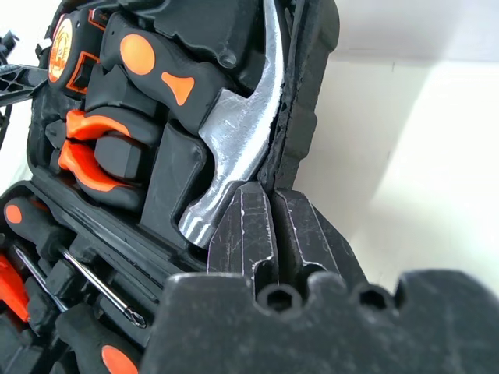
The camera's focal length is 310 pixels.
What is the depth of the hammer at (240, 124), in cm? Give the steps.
Actual span ≈ 7.9 cm
Edges: (184, 235), (281, 45)
Span in pixels = √((281 - 184)² + (235 - 45)²) = 213 px
Distance from the camera = focal length · actual span / span in pixels = 310 · 7.9 / 213 = 11.5 cm
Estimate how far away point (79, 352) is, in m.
0.148
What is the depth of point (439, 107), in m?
0.150
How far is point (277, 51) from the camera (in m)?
0.105
